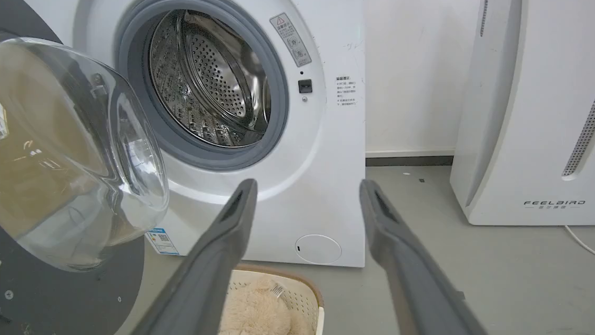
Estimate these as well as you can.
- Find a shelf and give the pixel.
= shelf not visible
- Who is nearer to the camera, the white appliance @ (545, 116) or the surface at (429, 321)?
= surface at (429, 321)
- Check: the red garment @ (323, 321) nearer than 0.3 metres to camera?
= red garment not found
